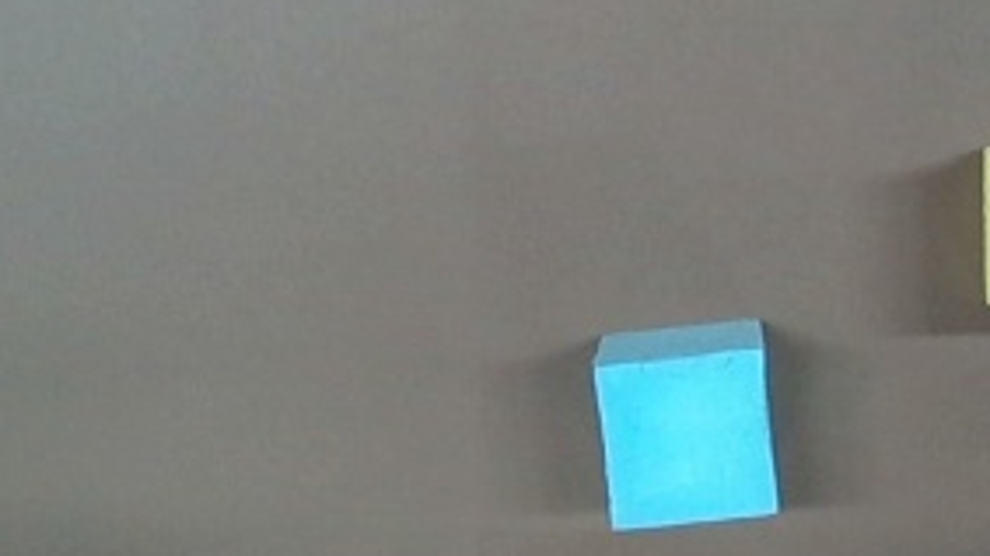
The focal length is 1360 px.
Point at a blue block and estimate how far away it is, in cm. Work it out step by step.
Location: (680, 389)
Edges: (676, 331), (696, 522)
Apparent size = √((696 − 676)² + (522 − 331)²) = 192 px
Actual size ≈ 7.0 cm
Depth = focal length × actual size ÷ apparent size = 1360 × 7.0 ÷ 192 = 49.6 cm
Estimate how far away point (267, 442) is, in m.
0.547
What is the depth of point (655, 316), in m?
0.530
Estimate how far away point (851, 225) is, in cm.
52.0
